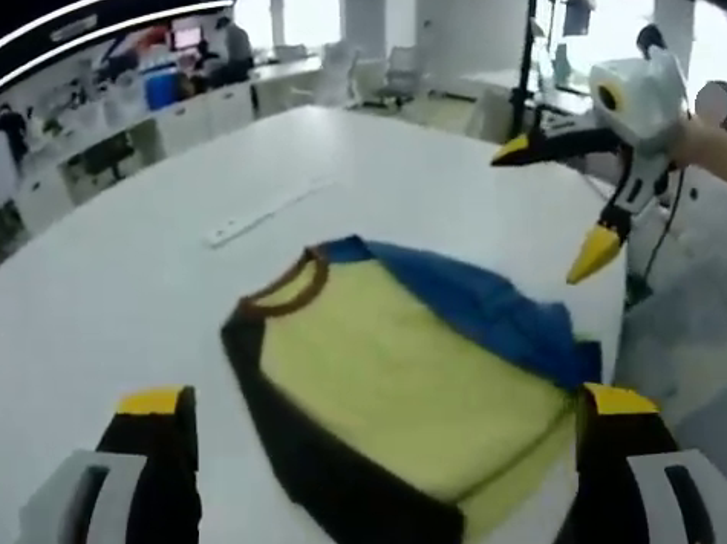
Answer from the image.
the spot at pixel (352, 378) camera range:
0.310 m
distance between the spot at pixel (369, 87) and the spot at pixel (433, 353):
3.740 m
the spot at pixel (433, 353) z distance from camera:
0.325 m
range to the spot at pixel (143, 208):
0.614 m
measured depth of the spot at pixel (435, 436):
0.254 m
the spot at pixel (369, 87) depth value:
3.339 m
